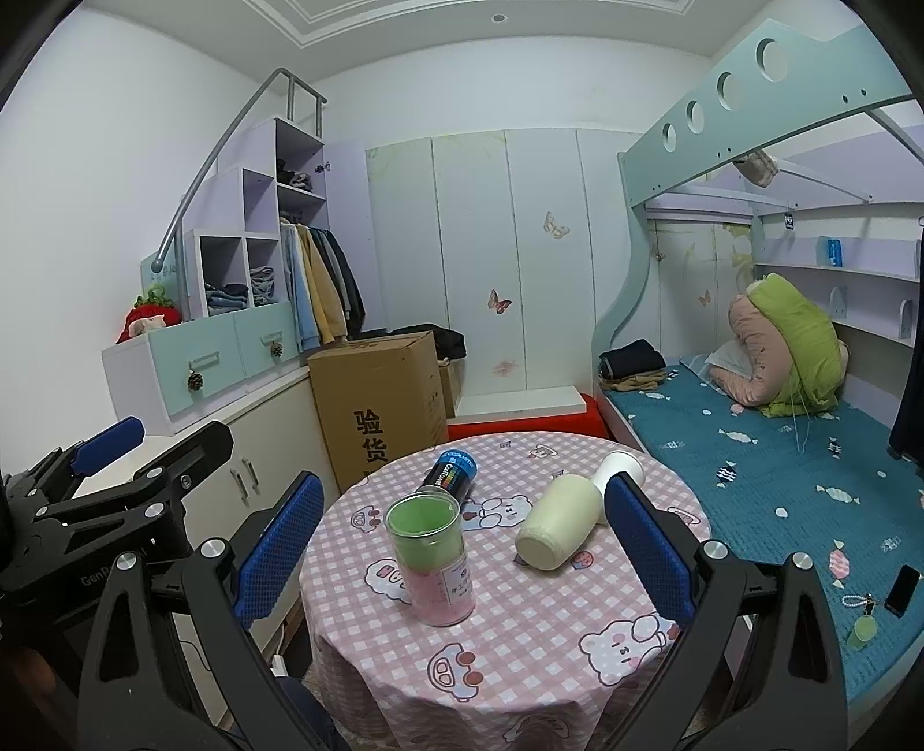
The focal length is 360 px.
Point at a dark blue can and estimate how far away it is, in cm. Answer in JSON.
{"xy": [451, 476], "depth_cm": 49.1}
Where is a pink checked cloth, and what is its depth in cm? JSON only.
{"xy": [520, 646], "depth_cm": 26.4}
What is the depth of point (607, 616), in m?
0.28
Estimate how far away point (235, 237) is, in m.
1.03
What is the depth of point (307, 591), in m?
0.35
